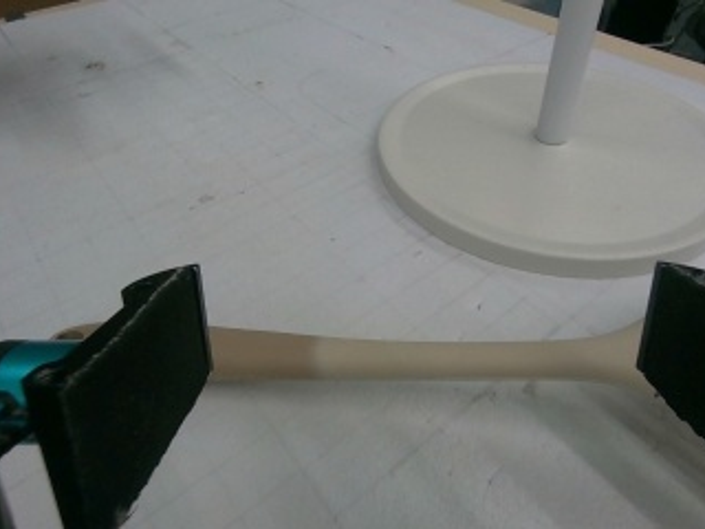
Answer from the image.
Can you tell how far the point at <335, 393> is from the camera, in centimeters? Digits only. 17.8
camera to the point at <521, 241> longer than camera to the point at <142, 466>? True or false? true
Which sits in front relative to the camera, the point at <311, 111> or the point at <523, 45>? point at <311, 111>
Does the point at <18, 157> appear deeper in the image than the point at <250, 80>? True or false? false
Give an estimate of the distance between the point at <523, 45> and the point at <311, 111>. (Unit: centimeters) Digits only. 20.0
